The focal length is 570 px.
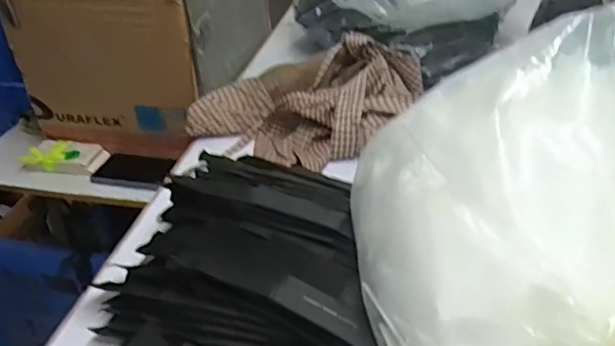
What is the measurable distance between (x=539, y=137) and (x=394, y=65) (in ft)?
1.473

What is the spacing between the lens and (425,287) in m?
0.416

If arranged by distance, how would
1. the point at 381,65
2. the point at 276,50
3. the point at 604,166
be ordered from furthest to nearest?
1. the point at 276,50
2. the point at 381,65
3. the point at 604,166

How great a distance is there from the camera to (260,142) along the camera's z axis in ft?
2.647

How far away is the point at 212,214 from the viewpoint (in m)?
0.607

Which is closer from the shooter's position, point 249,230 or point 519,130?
point 519,130

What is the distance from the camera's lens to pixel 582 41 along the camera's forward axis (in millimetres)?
401

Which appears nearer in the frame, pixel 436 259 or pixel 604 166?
pixel 604 166

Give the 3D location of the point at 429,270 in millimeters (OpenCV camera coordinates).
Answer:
(89, 72, 417)

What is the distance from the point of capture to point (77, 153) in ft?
3.012

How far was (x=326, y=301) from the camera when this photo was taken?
502 millimetres

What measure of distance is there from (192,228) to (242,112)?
0.893 ft

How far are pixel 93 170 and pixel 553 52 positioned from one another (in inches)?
28.31

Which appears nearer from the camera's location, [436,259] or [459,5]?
[436,259]

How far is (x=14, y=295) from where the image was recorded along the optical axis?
1.299 meters

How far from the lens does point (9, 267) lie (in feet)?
4.064

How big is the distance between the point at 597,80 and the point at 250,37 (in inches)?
29.42

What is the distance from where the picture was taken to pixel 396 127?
494 millimetres

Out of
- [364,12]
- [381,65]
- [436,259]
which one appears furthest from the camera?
[364,12]

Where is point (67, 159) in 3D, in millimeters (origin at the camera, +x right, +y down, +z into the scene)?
(-386, -22, 916)

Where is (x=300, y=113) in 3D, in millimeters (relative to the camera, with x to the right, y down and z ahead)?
(-10, -81, 775)

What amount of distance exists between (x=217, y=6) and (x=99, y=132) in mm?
281

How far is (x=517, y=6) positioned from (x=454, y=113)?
0.631 m
